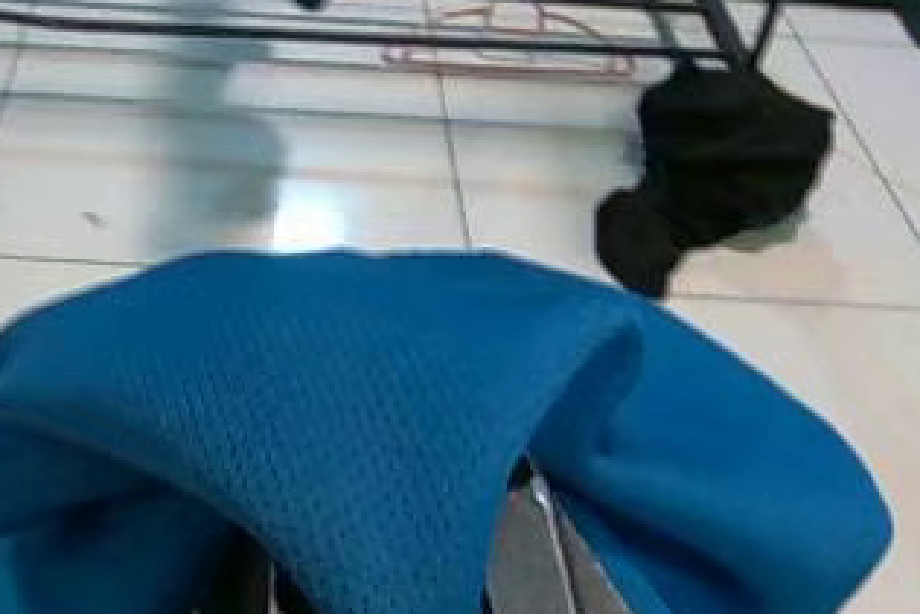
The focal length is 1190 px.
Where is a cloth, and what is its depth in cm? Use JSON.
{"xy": [758, 126], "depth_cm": 124.6}
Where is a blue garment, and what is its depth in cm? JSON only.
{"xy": [339, 403], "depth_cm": 8.3}
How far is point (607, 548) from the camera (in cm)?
11.1
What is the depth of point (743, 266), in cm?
125.4
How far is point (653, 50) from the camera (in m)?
1.444
